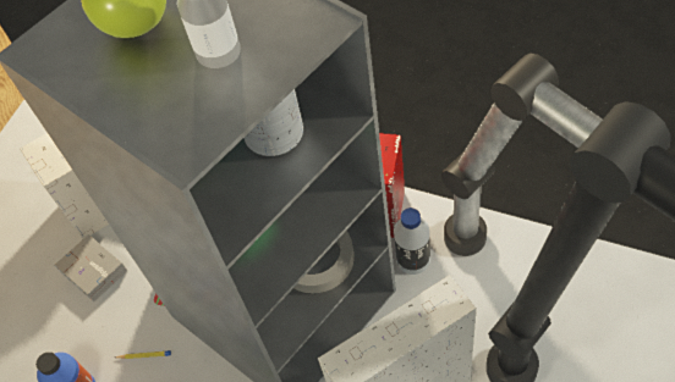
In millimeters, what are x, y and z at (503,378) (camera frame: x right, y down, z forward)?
(239, 272, 1180)

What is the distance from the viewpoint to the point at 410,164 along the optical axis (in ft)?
8.238

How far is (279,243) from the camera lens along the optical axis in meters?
1.028

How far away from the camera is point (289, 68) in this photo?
0.780 meters

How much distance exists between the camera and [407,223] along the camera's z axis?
48.01 inches

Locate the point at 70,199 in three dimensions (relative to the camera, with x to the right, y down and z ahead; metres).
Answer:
(-0.421, 0.014, 1.345)

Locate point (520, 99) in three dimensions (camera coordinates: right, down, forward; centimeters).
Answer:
(20.3, -10.2, 91.6)

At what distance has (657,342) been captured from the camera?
1219mm

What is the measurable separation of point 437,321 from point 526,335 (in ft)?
0.460

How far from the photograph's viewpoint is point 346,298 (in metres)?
1.309

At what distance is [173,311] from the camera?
4.207ft

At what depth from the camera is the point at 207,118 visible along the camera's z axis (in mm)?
757

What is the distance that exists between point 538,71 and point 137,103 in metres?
0.438

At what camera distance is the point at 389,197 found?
49.58 inches
